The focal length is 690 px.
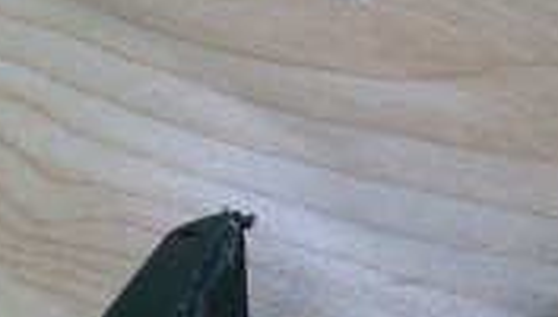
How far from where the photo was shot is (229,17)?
15.1cm

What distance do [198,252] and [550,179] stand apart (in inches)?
2.71

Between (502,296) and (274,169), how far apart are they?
0.152 feet

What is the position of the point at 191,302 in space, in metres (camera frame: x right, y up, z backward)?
(-0.009, -0.015, -0.073)

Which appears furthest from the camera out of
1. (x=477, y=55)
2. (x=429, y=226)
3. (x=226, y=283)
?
(x=477, y=55)

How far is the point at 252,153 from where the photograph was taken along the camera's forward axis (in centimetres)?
12.9

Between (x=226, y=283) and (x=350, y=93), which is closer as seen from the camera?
(x=226, y=283)

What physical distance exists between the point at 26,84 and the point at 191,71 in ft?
0.11

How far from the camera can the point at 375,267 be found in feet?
0.37

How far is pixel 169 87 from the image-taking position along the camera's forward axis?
14.1 cm

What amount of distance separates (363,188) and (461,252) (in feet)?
0.07

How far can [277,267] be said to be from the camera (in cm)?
11.5

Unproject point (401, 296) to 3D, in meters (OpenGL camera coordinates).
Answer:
(0.020, -0.022, -0.109)

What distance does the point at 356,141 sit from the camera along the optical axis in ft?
0.42

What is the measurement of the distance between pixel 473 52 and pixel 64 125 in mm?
81

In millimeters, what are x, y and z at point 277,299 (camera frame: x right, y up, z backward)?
(0, -23, -111)

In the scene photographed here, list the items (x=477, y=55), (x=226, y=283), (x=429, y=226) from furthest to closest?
(x=477, y=55) → (x=429, y=226) → (x=226, y=283)

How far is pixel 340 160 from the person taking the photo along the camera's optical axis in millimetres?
126

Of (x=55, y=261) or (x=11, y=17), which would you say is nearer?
(x=55, y=261)

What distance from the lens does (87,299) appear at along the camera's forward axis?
0.378 feet

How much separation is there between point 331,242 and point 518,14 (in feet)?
0.22

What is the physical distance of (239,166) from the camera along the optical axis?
12.8 cm

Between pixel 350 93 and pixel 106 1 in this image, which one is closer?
pixel 350 93
